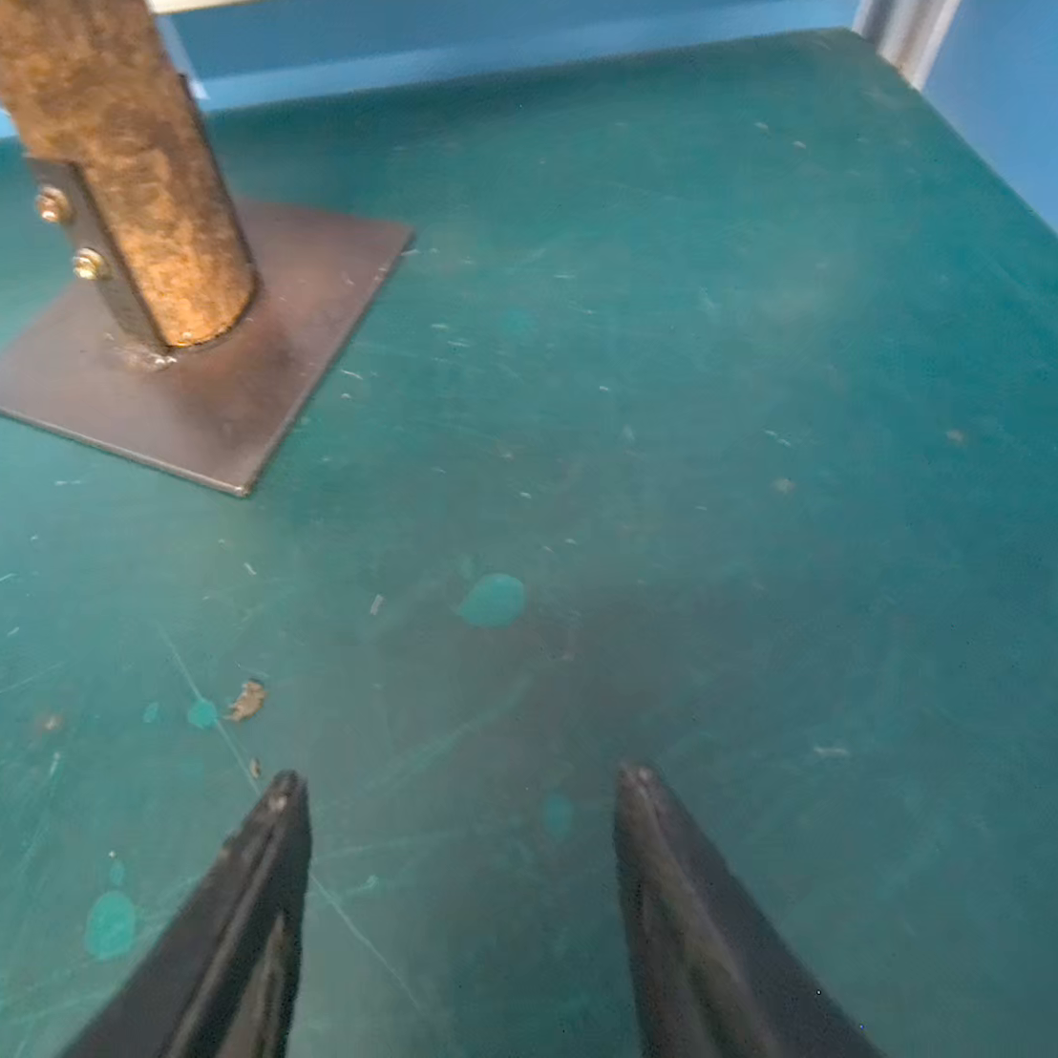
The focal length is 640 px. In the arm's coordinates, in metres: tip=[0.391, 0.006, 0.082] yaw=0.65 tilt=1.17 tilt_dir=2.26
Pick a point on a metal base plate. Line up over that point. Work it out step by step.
Metal base plate: at (203, 378)
Going straight down, the gripper lands at: (477, 893)
Error right in the picture ≈ -0.103 m
Error up in the picture ≈ 0.157 m
Picture right, in the arm's axes = (cos(yaw), sin(yaw)) = (cos(0.65), sin(0.65)) = (0.796, 0.605)
Picture up, in the arm's axes = (-sin(yaw), cos(yaw)) = (-0.605, 0.796)
Move = error right × picture right + error up × picture up = -0.103 × (0.796, 0.605) + 0.157 × (-0.605, 0.796) = (-0.177, 0.063) m
Goal = tip + move = (0.391, 0.006) + (-0.177, 0.063) = (0.214, 0.069) m
Distance to move = √((-0.177)² + 0.063²) = 0.188 m
Already lined up (within 0.02 m)? 0.188 ≥ 0.02, so no
